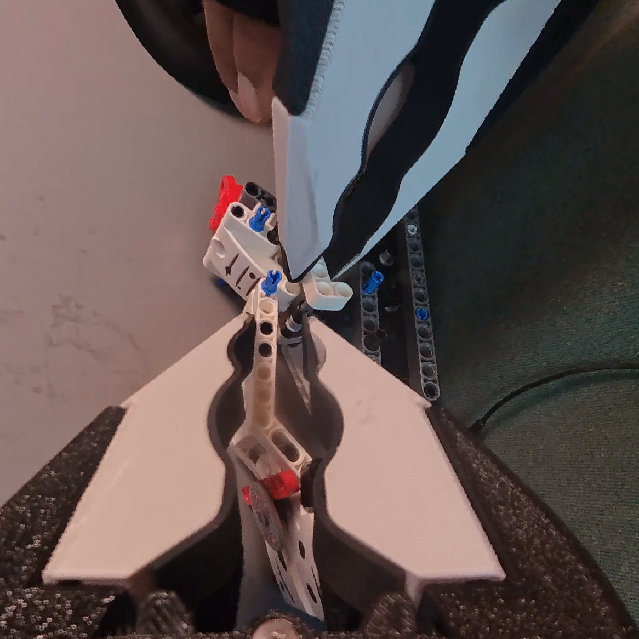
The camera is separated from the spot at pixel [321, 448] by 6.4 inches.
The camera is separated from the spot at pixel [133, 452] by 3.1 inches.
The camera is separated from the spot at pixel [310, 570] by 5.0 inches.
The camera is separated from the spot at pixel [553, 460] by 6.0 inches.
The camera is separated from the spot at pixel [269, 240] by 6.7 inches.
The camera is separated from the spot at pixel [556, 93] by 7.1 inches.
